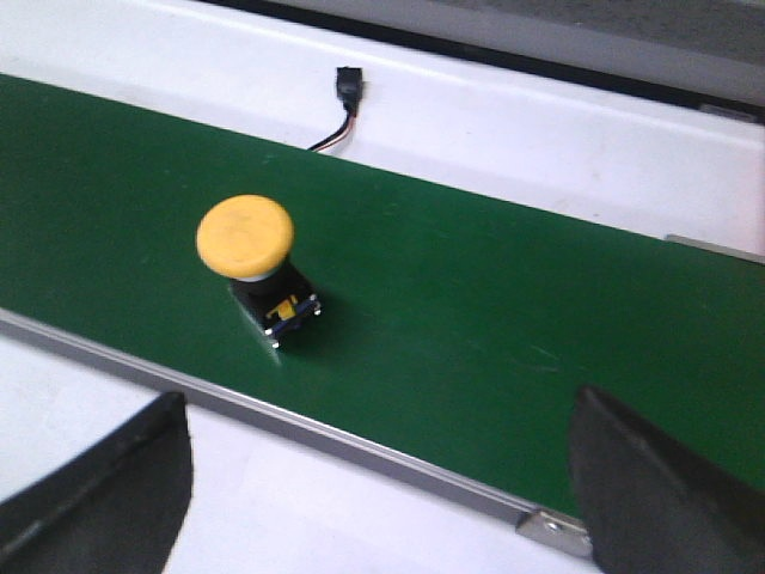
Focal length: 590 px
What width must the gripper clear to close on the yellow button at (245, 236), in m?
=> 0.036m
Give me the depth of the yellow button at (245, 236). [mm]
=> 221mm
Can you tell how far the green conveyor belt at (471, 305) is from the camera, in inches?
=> 11.6in
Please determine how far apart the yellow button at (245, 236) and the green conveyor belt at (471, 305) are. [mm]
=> 125mm
